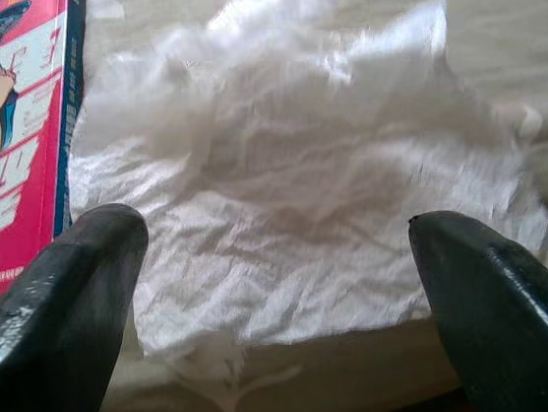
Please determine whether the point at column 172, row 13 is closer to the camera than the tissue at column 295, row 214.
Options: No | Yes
No
